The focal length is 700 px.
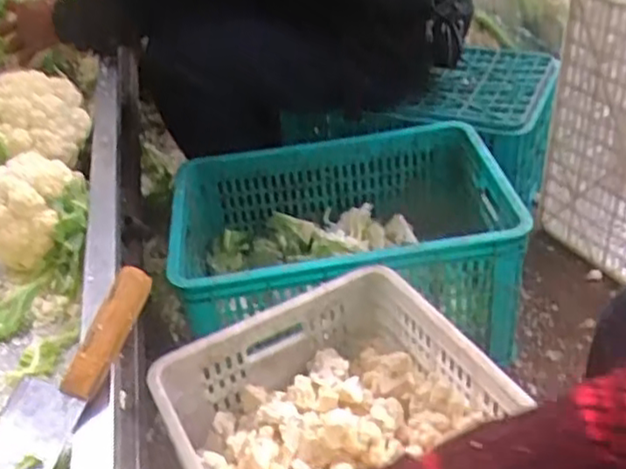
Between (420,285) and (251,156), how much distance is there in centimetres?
37.6

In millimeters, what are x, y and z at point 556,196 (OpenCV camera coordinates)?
(543, -86, 1573)

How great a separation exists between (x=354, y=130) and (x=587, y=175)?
1.622 ft

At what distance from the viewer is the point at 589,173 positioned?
1457 millimetres

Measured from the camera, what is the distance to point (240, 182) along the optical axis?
4.146ft

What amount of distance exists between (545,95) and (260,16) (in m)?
0.601

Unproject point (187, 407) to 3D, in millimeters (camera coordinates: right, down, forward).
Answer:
(-161, 222, 895)

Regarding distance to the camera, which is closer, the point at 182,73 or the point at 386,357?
the point at 386,357

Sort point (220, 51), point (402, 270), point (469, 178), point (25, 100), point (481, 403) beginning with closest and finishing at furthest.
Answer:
point (481, 403)
point (25, 100)
point (402, 270)
point (220, 51)
point (469, 178)

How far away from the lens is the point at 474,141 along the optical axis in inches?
51.16

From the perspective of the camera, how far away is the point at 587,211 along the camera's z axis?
160.9cm

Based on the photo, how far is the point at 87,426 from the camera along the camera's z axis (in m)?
0.562

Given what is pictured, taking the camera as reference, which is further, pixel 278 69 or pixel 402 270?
pixel 278 69

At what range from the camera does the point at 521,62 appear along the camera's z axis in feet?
4.937

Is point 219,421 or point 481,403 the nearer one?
point 481,403

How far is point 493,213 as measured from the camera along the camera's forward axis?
1.584 meters

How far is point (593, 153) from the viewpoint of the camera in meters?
1.419

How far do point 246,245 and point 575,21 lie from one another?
0.669 meters

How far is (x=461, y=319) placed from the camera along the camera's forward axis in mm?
1072

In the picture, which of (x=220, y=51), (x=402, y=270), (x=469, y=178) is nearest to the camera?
(x=402, y=270)

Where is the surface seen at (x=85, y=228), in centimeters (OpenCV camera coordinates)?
(-25.8, -0.7, 78.9)

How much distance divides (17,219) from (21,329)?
123mm

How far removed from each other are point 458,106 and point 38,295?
0.861m
